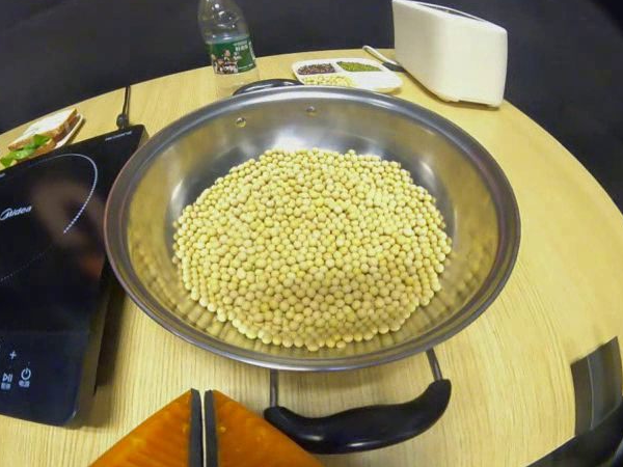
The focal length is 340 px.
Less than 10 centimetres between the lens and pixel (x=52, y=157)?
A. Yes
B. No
B
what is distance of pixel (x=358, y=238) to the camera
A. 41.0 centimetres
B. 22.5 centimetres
B
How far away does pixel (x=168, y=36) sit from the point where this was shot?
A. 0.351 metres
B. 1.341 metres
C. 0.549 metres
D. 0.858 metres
C
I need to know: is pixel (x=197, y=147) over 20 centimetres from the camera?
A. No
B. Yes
B
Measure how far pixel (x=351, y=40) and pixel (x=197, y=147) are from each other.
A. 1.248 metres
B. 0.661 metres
B
